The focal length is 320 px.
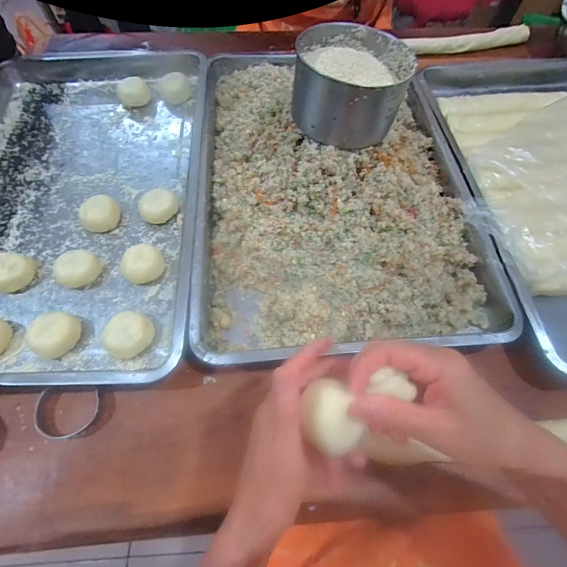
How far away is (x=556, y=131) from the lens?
551 mm

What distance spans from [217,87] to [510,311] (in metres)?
0.611

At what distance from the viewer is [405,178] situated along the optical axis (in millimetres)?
430

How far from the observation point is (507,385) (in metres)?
0.402

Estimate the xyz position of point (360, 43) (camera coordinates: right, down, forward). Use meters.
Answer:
(0.101, -0.313, 0.416)

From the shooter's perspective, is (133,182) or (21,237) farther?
(133,182)

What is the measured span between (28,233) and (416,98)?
0.680 m

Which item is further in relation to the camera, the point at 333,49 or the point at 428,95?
the point at 428,95

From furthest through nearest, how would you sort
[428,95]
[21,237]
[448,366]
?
[428,95]
[21,237]
[448,366]

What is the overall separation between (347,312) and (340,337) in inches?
1.22

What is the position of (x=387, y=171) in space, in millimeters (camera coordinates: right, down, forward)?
(135, -146, 415)

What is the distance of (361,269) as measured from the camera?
38.3 centimetres

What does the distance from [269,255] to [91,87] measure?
1.769 feet

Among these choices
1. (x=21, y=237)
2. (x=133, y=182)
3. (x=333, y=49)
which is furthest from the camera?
(x=133, y=182)

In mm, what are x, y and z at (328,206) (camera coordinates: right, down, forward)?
(54, -93, 385)

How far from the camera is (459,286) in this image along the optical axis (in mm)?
424

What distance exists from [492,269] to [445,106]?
36.0cm

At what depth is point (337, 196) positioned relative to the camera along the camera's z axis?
38.3 cm

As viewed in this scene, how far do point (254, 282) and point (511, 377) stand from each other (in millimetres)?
347

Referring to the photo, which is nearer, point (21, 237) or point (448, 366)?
point (448, 366)

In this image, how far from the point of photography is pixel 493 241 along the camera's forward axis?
1.382 feet

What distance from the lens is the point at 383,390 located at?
207mm

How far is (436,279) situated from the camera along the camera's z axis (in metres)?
0.385
